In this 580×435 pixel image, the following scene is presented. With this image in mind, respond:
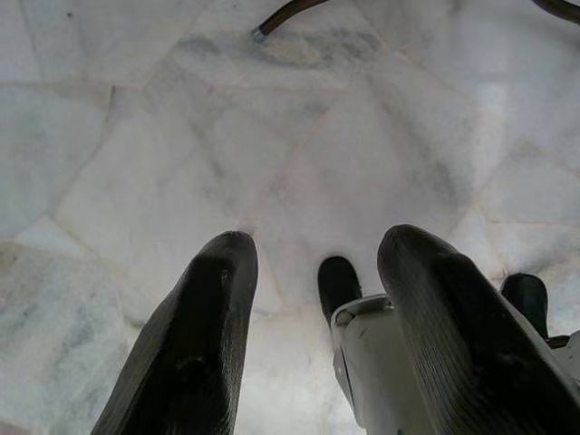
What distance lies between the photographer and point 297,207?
0.685 metres

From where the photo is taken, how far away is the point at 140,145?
72.1cm

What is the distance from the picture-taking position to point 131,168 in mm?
718

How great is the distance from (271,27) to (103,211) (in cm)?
47.3

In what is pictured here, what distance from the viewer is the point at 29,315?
0.707 metres

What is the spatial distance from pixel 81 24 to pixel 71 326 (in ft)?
2.064

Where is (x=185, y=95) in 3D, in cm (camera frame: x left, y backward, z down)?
(21.2, -72.4, -24.2)

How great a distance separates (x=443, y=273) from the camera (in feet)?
0.232

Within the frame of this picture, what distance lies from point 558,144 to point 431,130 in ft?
0.747

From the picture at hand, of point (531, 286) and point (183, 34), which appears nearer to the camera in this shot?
point (531, 286)

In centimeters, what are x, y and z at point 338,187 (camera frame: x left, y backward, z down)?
(-8.4, -68.3, -5.8)

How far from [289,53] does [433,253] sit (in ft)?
2.350

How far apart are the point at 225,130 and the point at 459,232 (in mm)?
473

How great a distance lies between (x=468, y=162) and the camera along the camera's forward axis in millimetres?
672

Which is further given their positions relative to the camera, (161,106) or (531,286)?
(161,106)

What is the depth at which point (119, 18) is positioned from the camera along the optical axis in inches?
30.30

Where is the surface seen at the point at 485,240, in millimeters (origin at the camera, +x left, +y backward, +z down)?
(-342, -654, 39)

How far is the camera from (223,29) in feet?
2.398

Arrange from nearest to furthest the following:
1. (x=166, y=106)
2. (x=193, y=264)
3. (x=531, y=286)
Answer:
1. (x=193, y=264)
2. (x=531, y=286)
3. (x=166, y=106)

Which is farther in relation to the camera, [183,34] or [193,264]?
[183,34]

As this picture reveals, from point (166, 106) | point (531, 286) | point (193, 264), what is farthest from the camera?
point (166, 106)

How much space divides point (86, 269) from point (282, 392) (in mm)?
436

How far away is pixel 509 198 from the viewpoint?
65.9 cm
